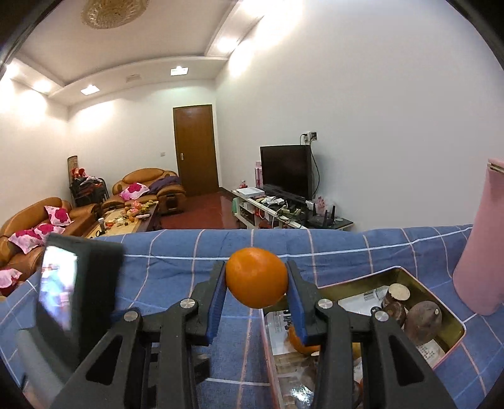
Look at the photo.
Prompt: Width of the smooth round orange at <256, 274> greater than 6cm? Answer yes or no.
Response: No

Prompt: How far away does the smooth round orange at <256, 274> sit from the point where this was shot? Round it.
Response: 10cm

